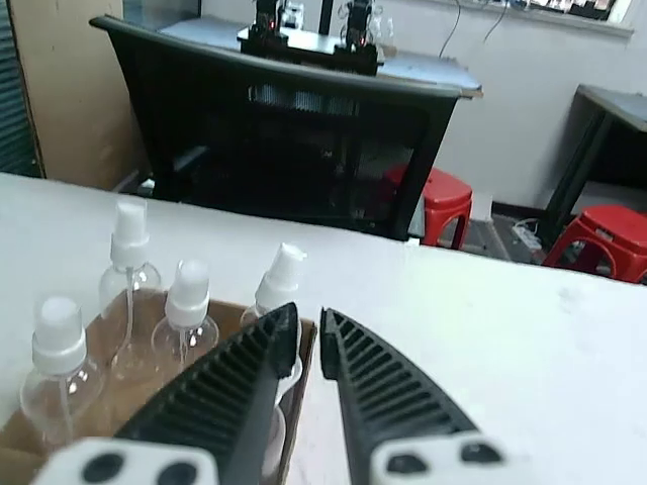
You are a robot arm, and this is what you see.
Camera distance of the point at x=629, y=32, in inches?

Approximately 73.9 in.

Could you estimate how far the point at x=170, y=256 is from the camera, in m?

That's 0.496 m.

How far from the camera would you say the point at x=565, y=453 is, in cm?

Depth: 36.3 cm.

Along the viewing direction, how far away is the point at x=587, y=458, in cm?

36.2 cm, roughly.

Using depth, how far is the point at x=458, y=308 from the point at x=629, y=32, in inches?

About 78.6 in.

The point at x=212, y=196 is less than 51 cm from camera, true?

no

